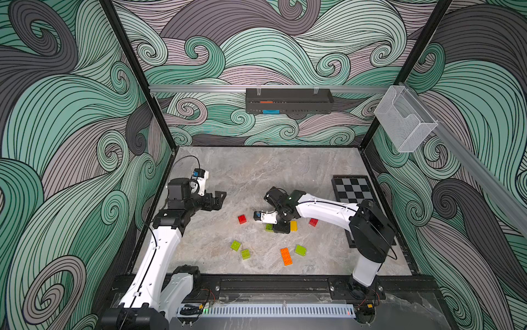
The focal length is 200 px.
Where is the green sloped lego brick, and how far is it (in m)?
(299, 249), 0.835 m
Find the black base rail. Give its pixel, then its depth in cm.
(265, 288), 76.0 cm
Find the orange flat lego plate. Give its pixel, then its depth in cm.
(287, 258), 81.2 cm
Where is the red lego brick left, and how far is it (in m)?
(242, 219), 0.911 m
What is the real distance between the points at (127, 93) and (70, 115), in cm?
29.6
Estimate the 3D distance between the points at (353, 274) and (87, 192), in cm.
90.3
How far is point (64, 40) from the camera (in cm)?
57.6
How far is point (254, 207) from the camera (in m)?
0.976
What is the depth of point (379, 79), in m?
0.948
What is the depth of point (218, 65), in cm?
90.8
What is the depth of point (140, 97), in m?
0.946
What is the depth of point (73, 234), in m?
0.602
